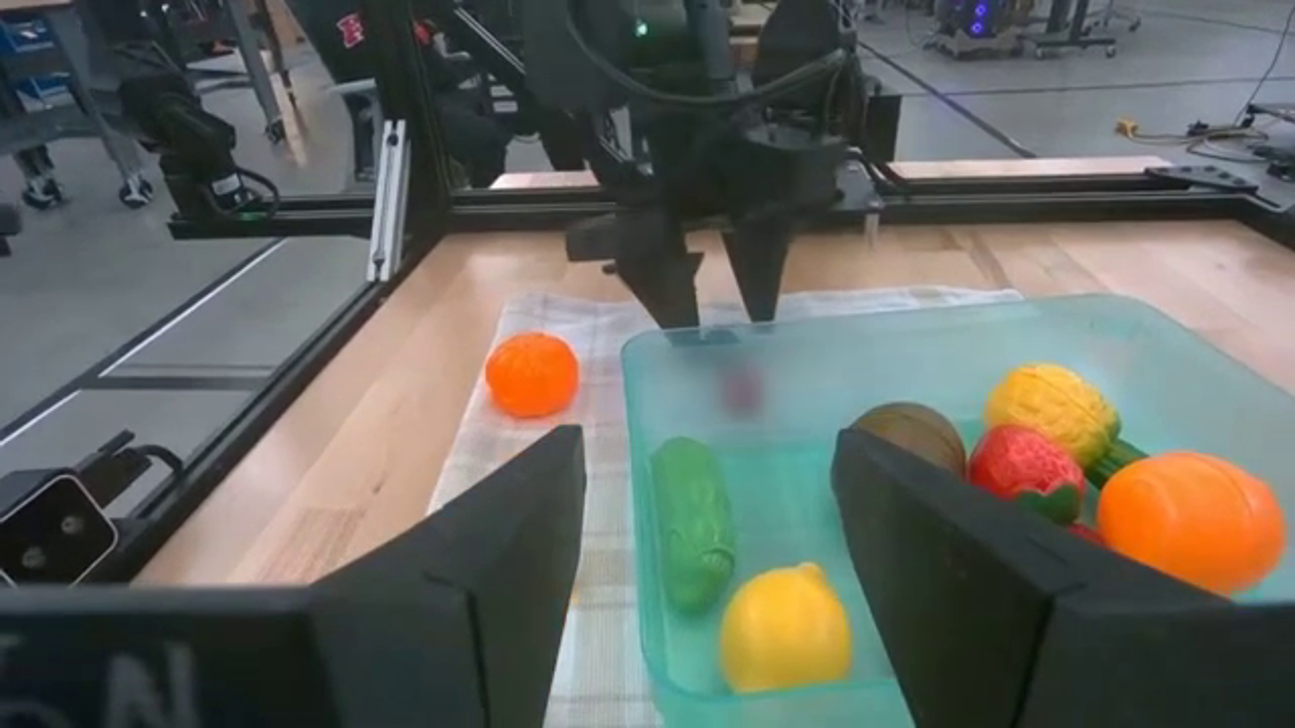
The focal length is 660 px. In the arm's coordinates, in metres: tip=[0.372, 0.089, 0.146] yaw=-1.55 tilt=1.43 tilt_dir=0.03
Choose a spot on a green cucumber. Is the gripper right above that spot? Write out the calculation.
Green cucumber: pixel (691, 520)
Where the gripper would land: below the picture
Error right in the picture ≈ -0.001 m
Error up in the picture ≈ 0.116 m
Picture right, in the arm's axes = (cos(yaw), sin(yaw)) = (cos(-1.55), sin(-1.55)) = (0.021, -1.000)
Picture up, in the arm's axes = (-sin(yaw), cos(yaw)) = (1.000, 0.021)
Move = error right × picture right + error up × picture up = -0.001 × (0.021, -1.000) + 0.116 × (1.000, 0.021) = (0.116, 0.003) m
Goal = tip + move = (0.372, 0.089) + (0.116, 0.003) = (0.488, 0.092) m
Distance to move = √(0.116² + 0.003²) = 0.116 m
Lined up (within 0.02 m)? 0.116 ≥ 0.02, so no
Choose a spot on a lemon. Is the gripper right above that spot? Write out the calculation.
Lemon: pixel (786, 621)
Where the gripper would land: below the picture
Error right in the picture ≈ 0.027 m
Error up in the picture ≈ 0.056 m
Picture right, in the arm's axes = (cos(yaw), sin(yaw)) = (cos(-1.55), sin(-1.55)) = (0.021, -1.000)
Picture up, in the arm's axes = (-sin(yaw), cos(yaw)) = (1.000, 0.021)
Move = error right × picture right + error up × picture up = 0.027 × (0.021, -1.000) + 0.056 × (1.000, 0.021) = (0.057, -0.026) m
Goal = tip + move = (0.372, 0.089) + (0.057, -0.026) = (0.429, 0.063) m
Distance to move = √(0.057² + (-0.026)²) = 0.063 m
Lined up (within 0.02 m)? 0.063 ≥ 0.02, so no
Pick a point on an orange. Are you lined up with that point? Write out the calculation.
Orange: pixel (1194, 514)
Where the gripper would land: below the picture
Error right in the picture ≈ 0.177 m
Error up in the picture ≈ 0.089 m
Picture right, in the arm's axes = (cos(yaw), sin(yaw)) = (cos(-1.55), sin(-1.55)) = (0.021, -1.000)
Picture up, in the arm's axes = (-sin(yaw), cos(yaw)) = (1.000, 0.021)
Move = error right × picture right + error up × picture up = 0.177 × (0.021, -1.000) + 0.089 × (1.000, 0.021) = (0.093, -0.175) m
Goal = tip + move = (0.372, 0.089) + (0.093, -0.175) = (0.465, -0.086) m
Distance to move = √(0.093² + (-0.175)²) = 0.198 m
Lined up (within 0.02 m)? 0.198 ≥ 0.02, so no
